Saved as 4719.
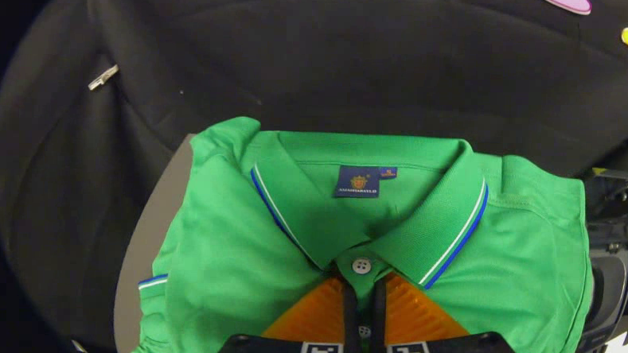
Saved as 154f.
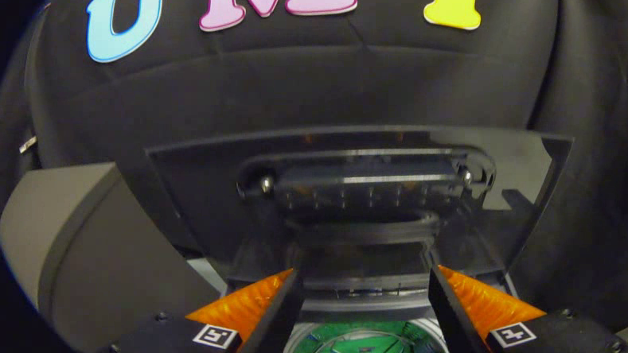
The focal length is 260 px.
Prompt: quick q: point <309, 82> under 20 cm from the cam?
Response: No

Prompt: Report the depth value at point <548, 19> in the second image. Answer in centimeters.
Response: 34.9 cm

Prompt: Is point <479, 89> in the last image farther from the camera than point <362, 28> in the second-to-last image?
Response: Yes

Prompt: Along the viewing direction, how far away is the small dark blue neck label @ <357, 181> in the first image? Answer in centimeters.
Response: 18.0 cm

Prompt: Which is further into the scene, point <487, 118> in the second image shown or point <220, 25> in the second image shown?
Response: Point <487, 118> in the second image shown

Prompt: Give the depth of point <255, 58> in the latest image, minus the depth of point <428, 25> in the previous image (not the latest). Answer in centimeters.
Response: 10.1 cm

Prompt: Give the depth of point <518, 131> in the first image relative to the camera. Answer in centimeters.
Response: 59.4 cm

